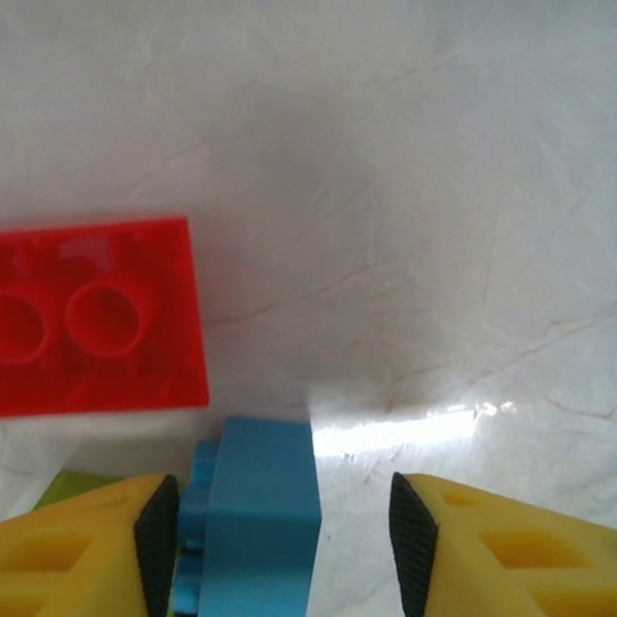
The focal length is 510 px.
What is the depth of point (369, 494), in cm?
11.7
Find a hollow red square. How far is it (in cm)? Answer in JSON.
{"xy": [70, 320], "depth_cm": 8.1}
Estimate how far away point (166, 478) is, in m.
0.086
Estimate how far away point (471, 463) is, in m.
0.115
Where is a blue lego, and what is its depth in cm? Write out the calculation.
Location: (252, 513)
Endpoints: (181, 514), (320, 524)
Size in pixels = sqrt((320 - 181)**2 + (524 - 514)**2) = 139 px
Actual size ~ 2.4 cm
Distance = focal length * actual size / size in pixels = 510 * 2.4 / 139 = 8.8 cm
